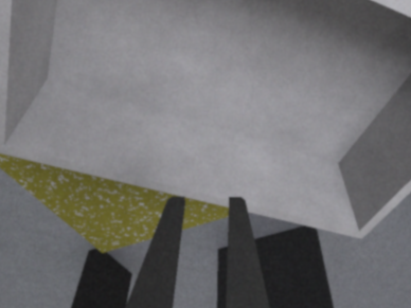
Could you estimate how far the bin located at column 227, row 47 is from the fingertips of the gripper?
0.129 m.
